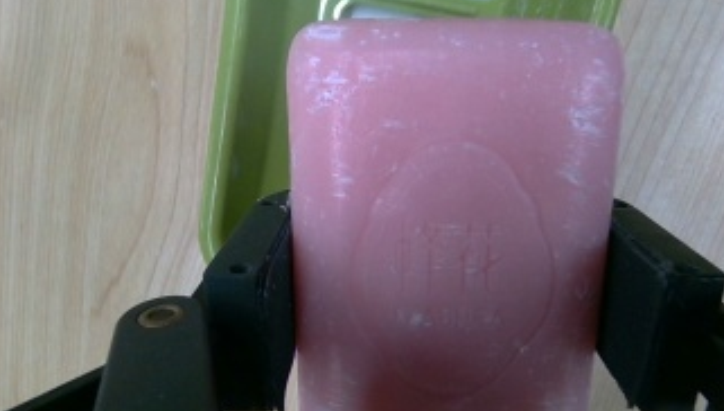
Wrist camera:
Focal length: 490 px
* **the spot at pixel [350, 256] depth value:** 7.6 centimetres
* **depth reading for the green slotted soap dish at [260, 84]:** 14.9 centimetres
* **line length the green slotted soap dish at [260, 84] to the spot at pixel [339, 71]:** 8.3 centimetres
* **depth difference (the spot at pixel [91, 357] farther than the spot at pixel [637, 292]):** 11.9 centimetres
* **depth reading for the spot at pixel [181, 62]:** 16.3 centimetres
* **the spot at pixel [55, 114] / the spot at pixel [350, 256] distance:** 14.5 centimetres
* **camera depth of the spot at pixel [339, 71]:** 7.2 centimetres
